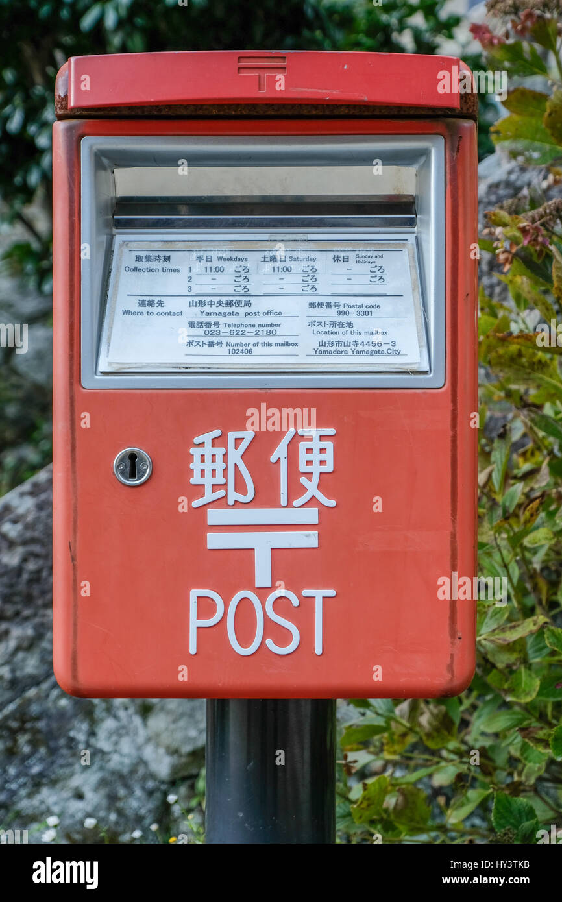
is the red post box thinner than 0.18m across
No
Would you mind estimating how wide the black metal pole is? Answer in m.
0.116
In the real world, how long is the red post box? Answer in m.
0.537
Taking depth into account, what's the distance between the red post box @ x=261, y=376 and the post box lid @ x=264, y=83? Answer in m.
0.238
